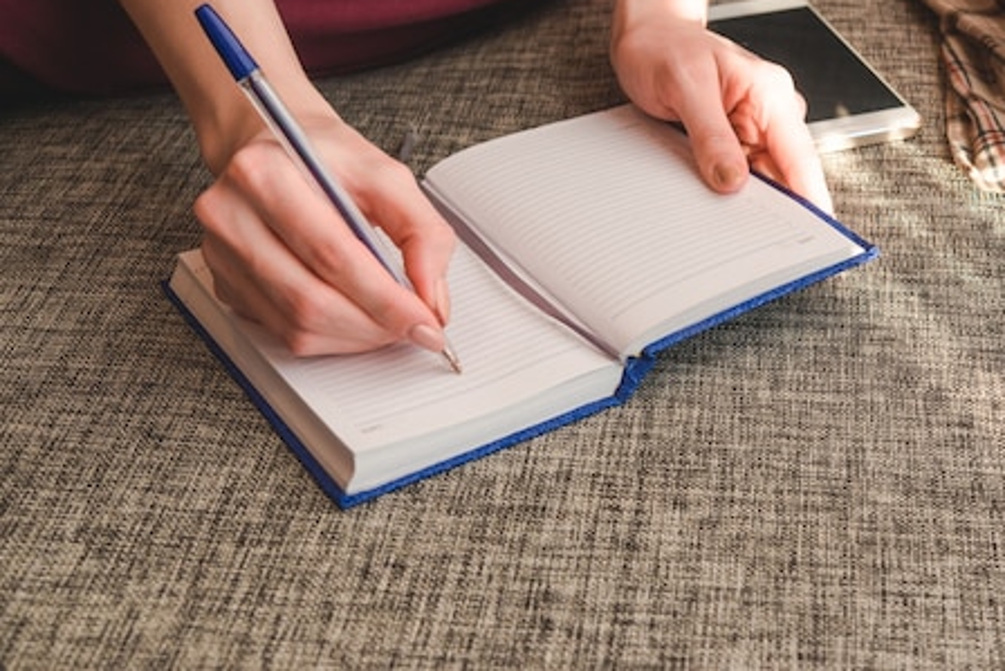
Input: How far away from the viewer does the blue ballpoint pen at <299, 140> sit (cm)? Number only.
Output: 76.9
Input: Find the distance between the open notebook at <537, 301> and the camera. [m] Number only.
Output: 0.843
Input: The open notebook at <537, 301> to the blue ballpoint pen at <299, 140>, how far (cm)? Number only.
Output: 12.1
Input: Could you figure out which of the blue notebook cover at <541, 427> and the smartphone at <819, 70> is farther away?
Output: smartphone
